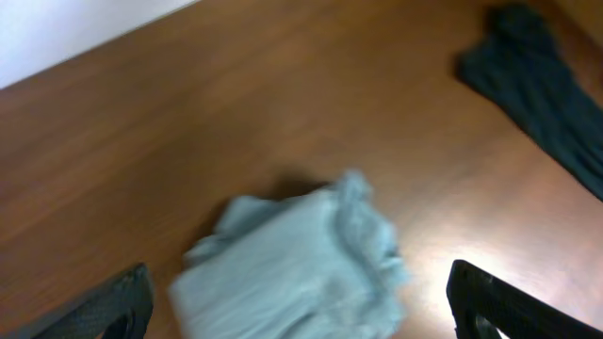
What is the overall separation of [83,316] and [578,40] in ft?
2.571

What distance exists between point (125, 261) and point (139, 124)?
0.148 metres

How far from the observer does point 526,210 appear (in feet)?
1.385

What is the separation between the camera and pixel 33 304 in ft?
0.910

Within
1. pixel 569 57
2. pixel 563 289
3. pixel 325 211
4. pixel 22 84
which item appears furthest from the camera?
pixel 569 57

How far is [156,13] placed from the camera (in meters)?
0.379

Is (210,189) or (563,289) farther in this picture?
(563,289)

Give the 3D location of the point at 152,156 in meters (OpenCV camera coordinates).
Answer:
(-0.166, -0.015, 0.336)

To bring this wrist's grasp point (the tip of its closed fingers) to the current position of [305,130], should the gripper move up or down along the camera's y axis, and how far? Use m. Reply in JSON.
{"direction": "up", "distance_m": 0.083}

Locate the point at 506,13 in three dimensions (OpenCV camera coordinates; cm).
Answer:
(34.2, -26.3, 50.8)

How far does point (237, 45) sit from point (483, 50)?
15.25 inches

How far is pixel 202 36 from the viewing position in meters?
0.392

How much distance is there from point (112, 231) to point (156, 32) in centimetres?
24.5

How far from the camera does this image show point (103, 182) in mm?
318

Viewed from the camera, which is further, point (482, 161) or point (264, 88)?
point (482, 161)

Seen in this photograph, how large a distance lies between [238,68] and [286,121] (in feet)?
0.307

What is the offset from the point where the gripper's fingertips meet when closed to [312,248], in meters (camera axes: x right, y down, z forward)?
(0.010, 0.041, 0.196)

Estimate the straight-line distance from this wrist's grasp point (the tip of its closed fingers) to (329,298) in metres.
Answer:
0.215

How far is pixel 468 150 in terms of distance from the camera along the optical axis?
43.0 cm

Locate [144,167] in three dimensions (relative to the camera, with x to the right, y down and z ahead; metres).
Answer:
(-0.172, -0.003, 0.331)

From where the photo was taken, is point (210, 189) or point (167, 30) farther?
point (167, 30)

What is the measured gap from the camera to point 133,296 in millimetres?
84

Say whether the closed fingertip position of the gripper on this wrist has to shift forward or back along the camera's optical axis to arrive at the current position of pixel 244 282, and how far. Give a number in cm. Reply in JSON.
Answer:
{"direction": "forward", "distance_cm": 18.1}

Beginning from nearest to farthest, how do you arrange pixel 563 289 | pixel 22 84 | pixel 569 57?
pixel 22 84
pixel 563 289
pixel 569 57

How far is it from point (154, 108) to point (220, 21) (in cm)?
15.0

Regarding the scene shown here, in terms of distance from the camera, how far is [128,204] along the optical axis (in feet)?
1.041

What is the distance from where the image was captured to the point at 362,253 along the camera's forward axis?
31.3 centimetres
